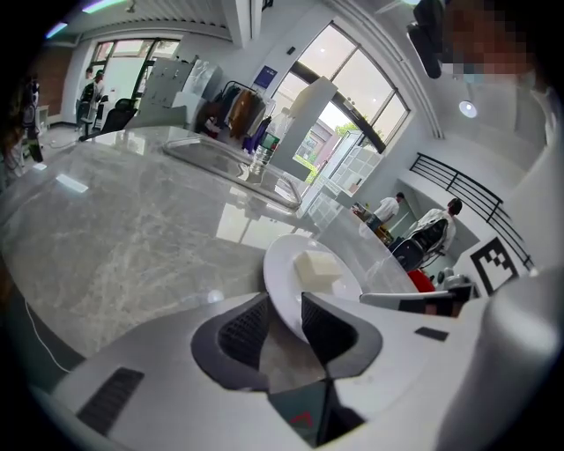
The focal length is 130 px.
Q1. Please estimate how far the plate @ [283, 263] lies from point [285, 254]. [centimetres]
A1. 1.1 centimetres

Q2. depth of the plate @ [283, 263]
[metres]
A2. 0.128 metres

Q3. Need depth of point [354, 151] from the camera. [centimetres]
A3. 292.4 centimetres

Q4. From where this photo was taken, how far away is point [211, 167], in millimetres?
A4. 236 millimetres

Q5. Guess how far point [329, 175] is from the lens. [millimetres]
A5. 3644 millimetres

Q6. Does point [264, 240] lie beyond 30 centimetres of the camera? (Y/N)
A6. N

